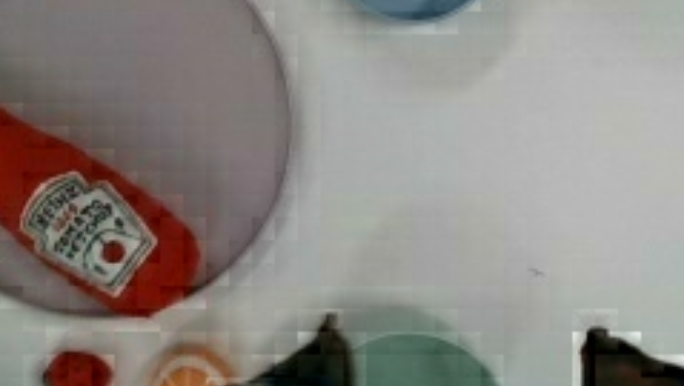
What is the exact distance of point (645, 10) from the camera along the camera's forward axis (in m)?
0.551

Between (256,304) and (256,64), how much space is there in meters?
0.142

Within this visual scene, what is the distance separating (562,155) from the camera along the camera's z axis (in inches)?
21.31

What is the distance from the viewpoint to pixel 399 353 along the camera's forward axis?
0.528 m

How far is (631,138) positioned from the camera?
546 millimetres

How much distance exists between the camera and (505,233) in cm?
53.6

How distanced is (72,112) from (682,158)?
0.366 m

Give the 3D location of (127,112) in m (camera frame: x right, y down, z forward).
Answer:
(-0.125, -0.047, 0.512)

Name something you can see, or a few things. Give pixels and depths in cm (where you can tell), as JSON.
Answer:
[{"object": "plate", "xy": [110, 15], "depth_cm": 51.0}, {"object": "ketchup bottle", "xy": [58, 210], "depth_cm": 46.1}, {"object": "orange slice", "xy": [190, 381], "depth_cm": 49.5}, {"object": "small red fruit", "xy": [75, 378]}]

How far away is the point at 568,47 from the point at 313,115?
0.160 meters

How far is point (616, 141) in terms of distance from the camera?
0.545 m

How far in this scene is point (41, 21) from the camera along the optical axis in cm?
50.5

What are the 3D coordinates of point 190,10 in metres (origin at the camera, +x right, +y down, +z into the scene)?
(-0.089, -0.107, 0.514)

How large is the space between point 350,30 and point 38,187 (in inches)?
8.01

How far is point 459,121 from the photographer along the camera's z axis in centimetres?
53.7
